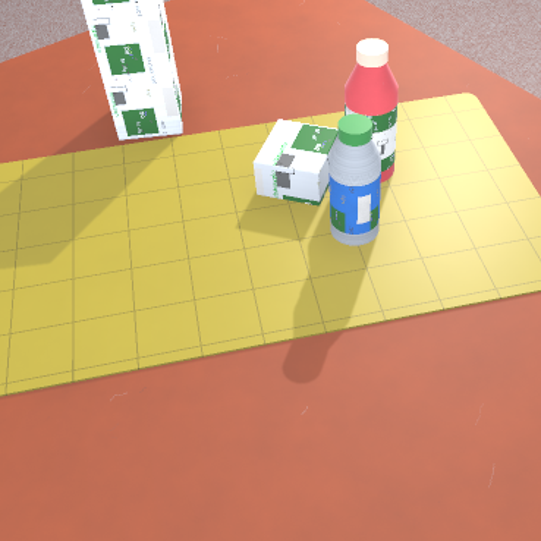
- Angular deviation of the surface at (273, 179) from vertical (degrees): 0
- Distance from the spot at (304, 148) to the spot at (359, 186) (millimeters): 114
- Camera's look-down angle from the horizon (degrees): 46
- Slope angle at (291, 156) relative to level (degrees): 0
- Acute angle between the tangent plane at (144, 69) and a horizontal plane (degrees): 90
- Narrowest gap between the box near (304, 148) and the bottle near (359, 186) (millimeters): 24
